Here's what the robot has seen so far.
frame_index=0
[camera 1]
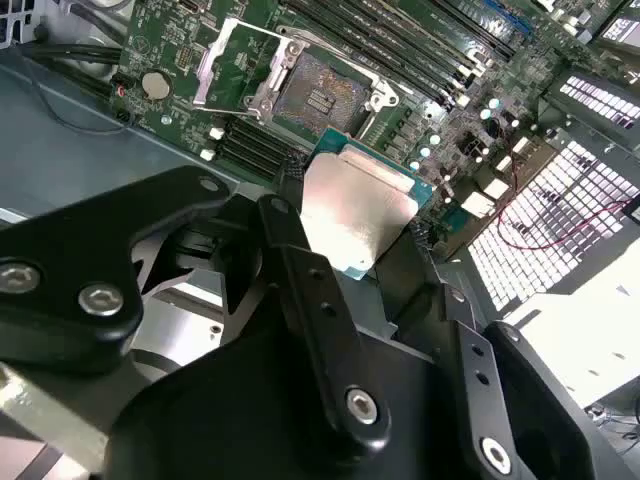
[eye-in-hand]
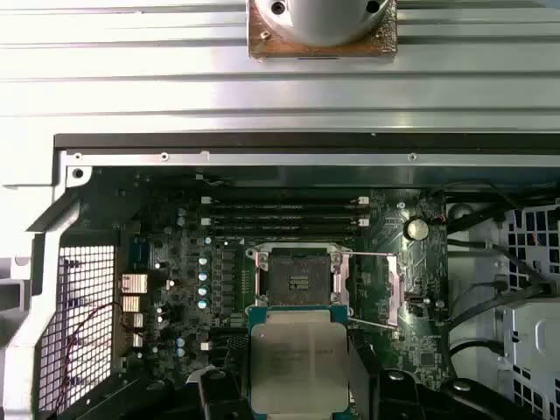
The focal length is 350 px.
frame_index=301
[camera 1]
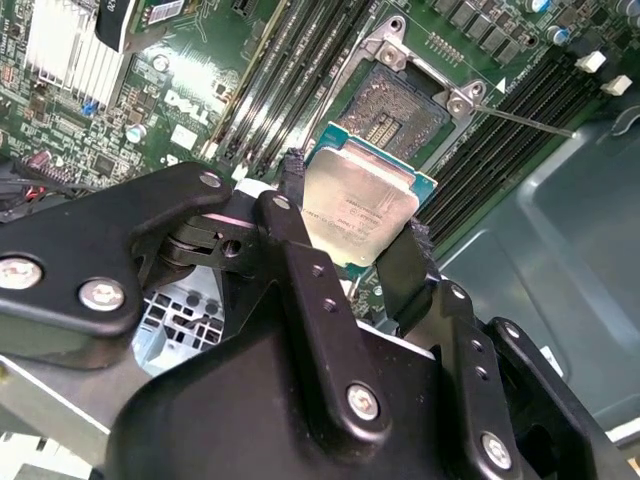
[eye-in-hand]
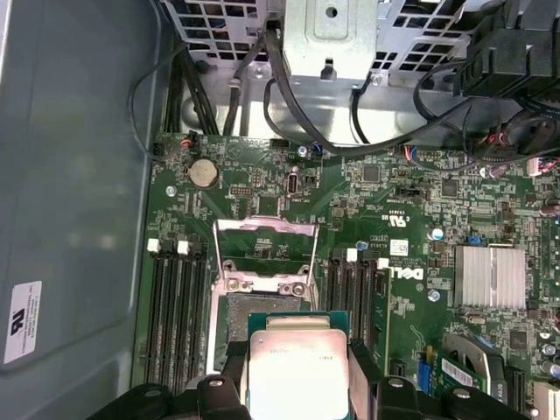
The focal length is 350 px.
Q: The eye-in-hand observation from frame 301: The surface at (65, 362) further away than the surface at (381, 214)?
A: No
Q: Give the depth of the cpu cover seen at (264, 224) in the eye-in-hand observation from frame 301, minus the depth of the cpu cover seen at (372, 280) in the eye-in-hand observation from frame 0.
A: -9.0 cm
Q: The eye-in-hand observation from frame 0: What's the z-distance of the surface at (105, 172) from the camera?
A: Approx. 22.9 cm
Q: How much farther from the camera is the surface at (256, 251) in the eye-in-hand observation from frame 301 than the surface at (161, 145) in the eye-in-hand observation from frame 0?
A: 5.8 cm
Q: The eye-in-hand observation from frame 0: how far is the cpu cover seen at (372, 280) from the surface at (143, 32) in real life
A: Approx. 35.6 cm
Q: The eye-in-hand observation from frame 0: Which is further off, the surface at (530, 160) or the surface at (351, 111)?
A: The surface at (351, 111)
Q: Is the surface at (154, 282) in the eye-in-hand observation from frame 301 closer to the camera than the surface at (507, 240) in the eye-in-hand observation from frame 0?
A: Yes
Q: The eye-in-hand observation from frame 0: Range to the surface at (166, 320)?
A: Approx. 33.2 cm
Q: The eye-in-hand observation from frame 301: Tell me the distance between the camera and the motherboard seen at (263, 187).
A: Approx. 25.6 cm
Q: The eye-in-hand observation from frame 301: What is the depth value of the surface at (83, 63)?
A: Approx. 16.6 cm
